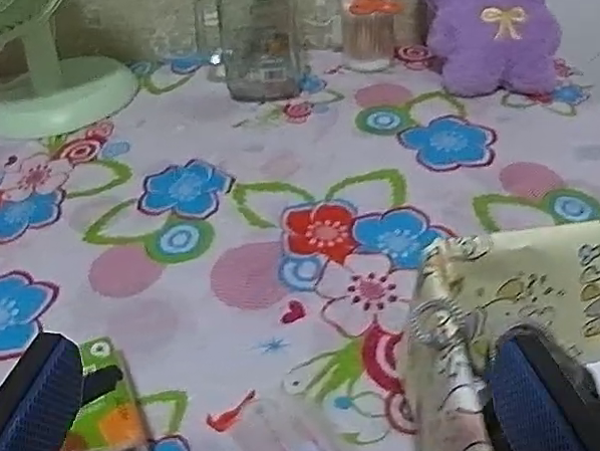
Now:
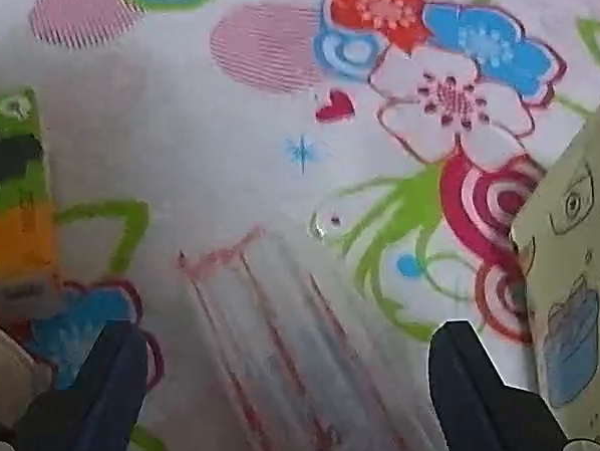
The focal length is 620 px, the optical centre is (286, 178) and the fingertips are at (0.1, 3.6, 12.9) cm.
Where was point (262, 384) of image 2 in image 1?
out of view
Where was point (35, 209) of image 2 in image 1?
[126, 407]
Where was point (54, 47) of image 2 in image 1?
[110, 299]
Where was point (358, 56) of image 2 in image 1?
[307, 273]
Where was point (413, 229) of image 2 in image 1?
[344, 381]
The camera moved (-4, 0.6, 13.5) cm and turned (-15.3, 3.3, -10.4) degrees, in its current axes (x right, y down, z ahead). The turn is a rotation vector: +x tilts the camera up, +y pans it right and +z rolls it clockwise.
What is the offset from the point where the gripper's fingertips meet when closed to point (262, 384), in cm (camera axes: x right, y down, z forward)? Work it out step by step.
In image 1: out of view, so can't triangulate
Depth ≈ 15.3 cm
Right of the camera ≈ -0.6 cm
Down from the camera ≈ 5.3 cm
Offset = (right, down, depth) - fingertips = (-0.6, 5.3, 15.3) - (0.1, 3.6, 12.9) = (-0.7, 1.7, 2.4) cm
If I closed now, would that point be between the fingertips? no
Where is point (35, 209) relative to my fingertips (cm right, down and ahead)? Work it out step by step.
In image 1: (126, 407)
Lens distortion: too large to triangulate
Depth ≈ 15.2 cm
Right of the camera ≈ -6.5 cm
Down from the camera ≈ 0.8 cm
Offset = (right, down, depth) - fingertips = (-6.5, 0.8, 15.2) - (0.1, 3.6, 12.9) = (-6.6, -2.8, 2.3) cm
If I closed now, would that point be between the fingertips? no
